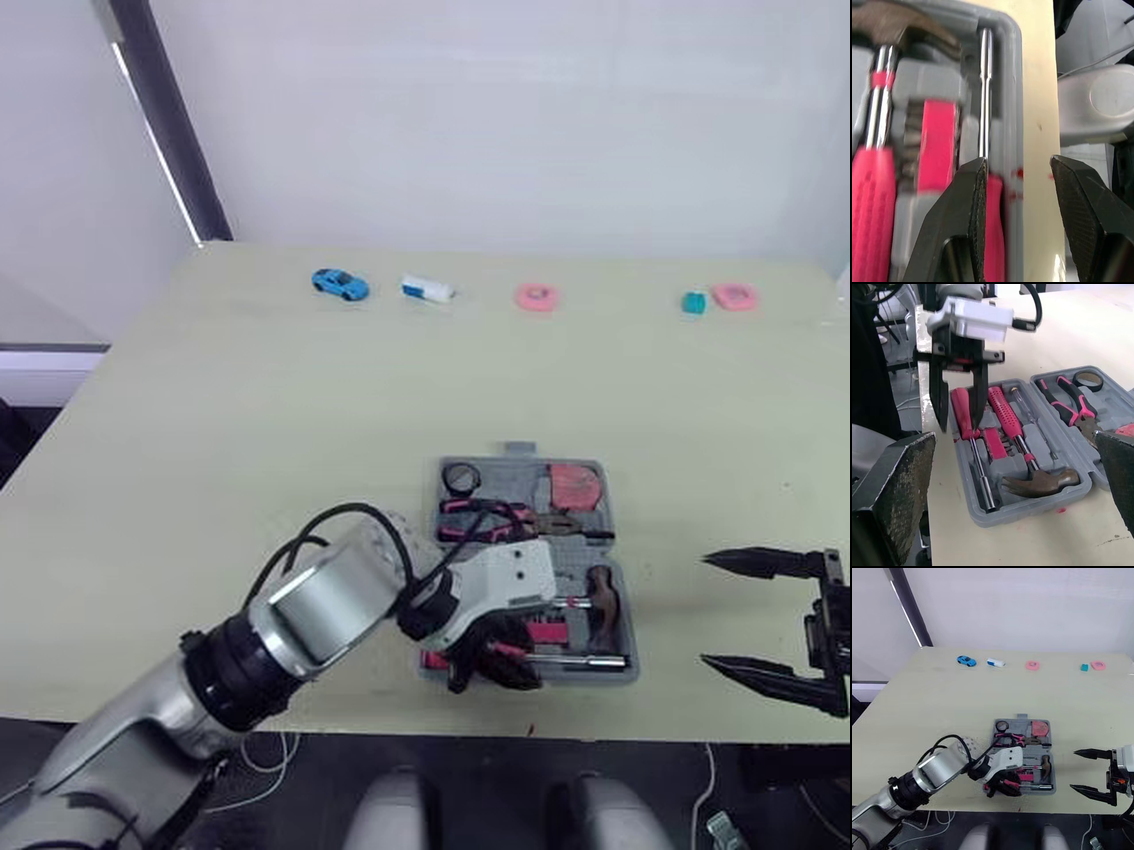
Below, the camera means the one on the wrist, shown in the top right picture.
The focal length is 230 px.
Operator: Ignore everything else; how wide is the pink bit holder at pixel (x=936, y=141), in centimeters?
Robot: approx. 1.6 cm
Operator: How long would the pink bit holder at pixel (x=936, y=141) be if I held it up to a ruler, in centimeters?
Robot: approx. 4.5 cm
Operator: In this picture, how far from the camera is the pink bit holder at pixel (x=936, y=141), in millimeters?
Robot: approx. 113 mm
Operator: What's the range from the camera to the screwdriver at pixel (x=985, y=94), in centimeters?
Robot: approx. 12.9 cm
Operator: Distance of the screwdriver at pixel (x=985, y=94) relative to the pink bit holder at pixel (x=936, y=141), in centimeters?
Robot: approx. 3.8 cm
